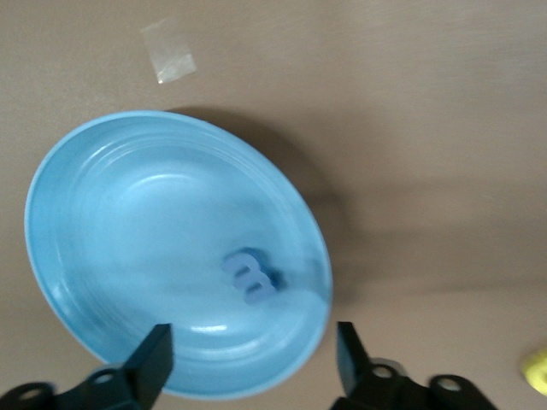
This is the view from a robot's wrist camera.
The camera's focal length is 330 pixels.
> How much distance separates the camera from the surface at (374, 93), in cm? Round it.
17 cm.
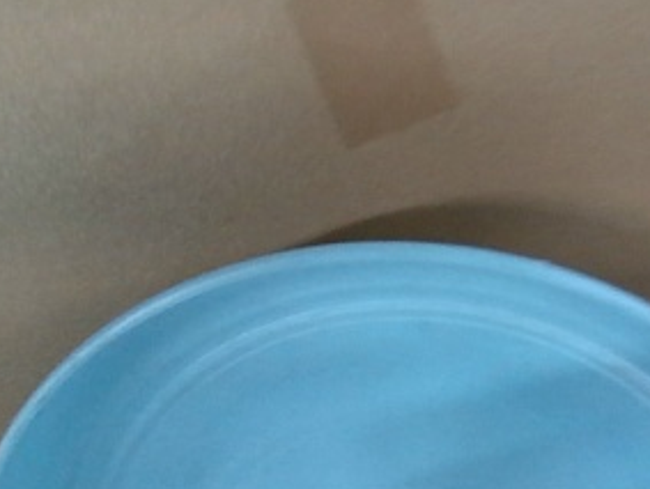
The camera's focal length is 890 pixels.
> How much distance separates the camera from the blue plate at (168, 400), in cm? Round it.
19 cm.
